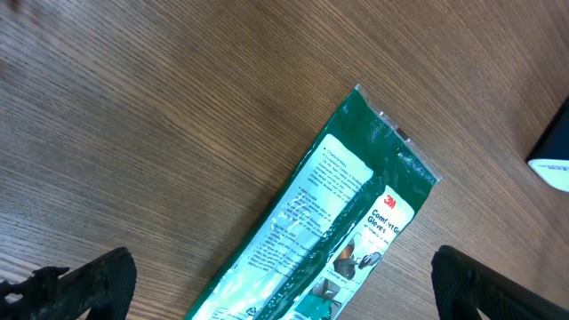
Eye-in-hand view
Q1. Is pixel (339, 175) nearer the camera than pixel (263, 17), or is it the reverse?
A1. pixel (263, 17)

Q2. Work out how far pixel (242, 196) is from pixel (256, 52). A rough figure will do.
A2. 10 cm

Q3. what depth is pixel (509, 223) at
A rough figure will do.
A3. 34 cm

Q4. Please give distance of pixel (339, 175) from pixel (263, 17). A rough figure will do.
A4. 13 cm

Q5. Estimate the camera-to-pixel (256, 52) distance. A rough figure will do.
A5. 20 cm

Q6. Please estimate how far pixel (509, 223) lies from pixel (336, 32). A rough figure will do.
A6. 32 cm

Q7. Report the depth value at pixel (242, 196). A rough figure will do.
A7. 22 cm

